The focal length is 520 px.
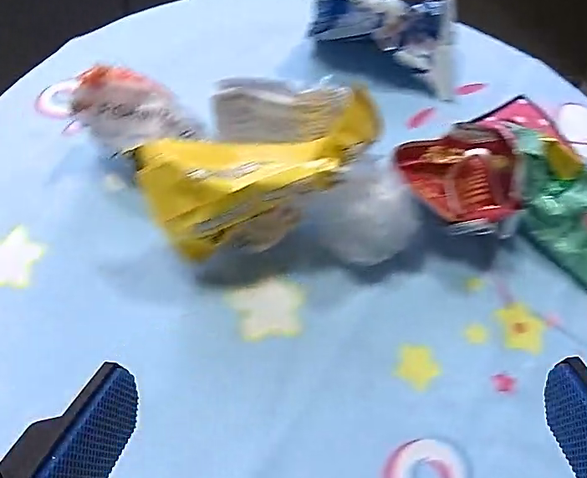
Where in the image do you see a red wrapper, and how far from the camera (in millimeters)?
(459, 182), 283 millimeters

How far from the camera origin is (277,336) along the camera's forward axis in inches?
9.41

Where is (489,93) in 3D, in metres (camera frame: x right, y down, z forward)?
(0.154, -0.116, 0.375)

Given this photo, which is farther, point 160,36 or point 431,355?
point 160,36

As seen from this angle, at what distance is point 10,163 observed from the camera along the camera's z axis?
27.2 centimetres

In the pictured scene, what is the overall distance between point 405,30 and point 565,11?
1.101m

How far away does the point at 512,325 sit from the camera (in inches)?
10.13

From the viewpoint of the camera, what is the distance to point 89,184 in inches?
10.72

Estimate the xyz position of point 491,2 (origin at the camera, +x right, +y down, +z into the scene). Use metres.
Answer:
(0.439, -0.540, 1.017)

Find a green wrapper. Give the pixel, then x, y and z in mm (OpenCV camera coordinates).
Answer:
(576,219), at (163, -11, 265)

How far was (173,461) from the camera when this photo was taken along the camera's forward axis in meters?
0.198

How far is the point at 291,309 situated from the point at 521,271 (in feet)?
0.452

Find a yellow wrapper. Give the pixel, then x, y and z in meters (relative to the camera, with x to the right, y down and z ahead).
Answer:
[242,186], at (-0.022, -0.022, 0.214)

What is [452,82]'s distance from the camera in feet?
1.231

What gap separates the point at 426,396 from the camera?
22.9 cm

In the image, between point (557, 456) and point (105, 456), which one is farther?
point (557, 456)

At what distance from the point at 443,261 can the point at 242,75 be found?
0.185 m

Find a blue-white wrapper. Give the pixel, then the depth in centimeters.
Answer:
[388,31], 32.7 centimeters

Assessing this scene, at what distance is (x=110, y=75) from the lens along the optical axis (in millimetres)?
252

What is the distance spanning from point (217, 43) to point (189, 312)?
21.5 cm

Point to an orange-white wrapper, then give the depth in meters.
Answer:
(125, 106), 0.257 meters

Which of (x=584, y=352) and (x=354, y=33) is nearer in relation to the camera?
(x=584, y=352)
